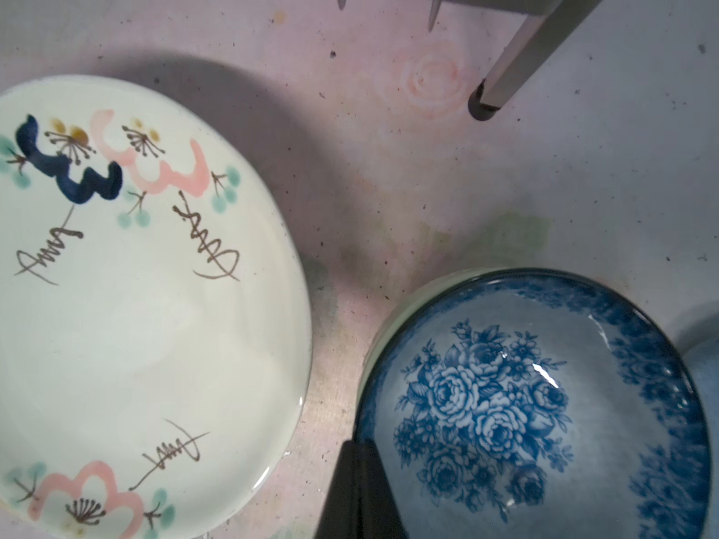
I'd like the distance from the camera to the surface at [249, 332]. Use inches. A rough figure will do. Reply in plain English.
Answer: Measured from the camera, the surface at [249, 332] is 5 in away.
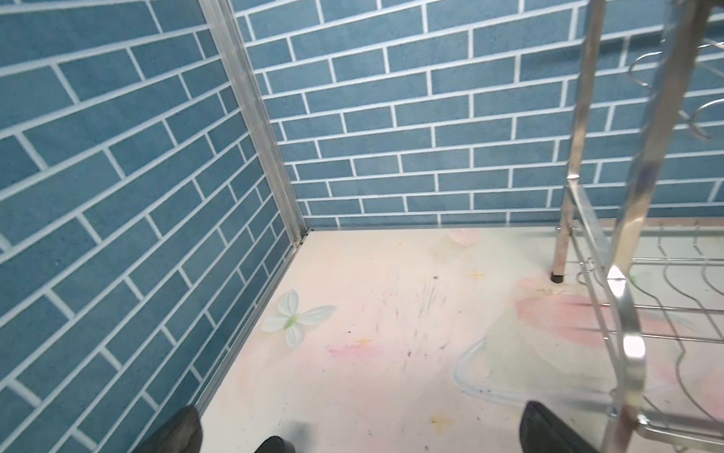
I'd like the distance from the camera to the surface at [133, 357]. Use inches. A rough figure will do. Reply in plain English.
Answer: Measured from the camera, the surface at [133, 357] is 15 in away.
